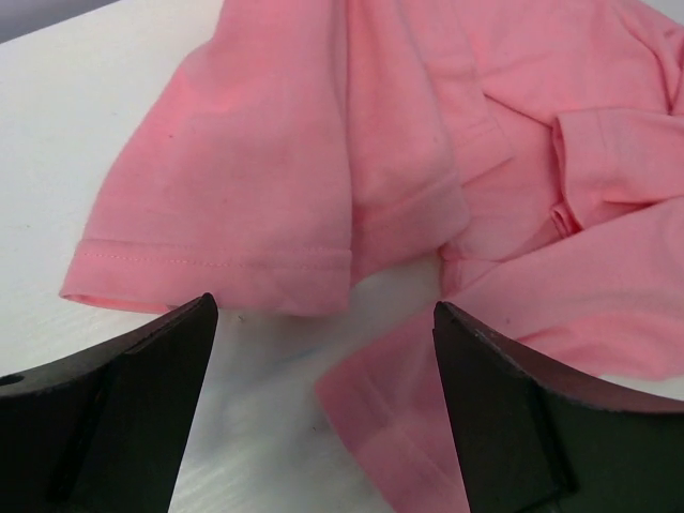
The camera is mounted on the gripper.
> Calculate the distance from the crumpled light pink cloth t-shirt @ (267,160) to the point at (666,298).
Around 0.167 m, point to point.
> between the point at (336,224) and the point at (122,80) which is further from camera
The point at (122,80) is the farther one.
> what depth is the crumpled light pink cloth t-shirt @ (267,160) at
I'd estimate 0.156 m.
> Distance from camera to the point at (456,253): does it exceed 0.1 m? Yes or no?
Yes.
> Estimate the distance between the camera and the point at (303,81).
0.157 m.
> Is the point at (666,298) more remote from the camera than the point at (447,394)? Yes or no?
Yes.
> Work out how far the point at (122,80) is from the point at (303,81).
That's roughly 0.080 m.
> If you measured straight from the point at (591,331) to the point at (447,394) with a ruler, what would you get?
About 0.092 m apart.
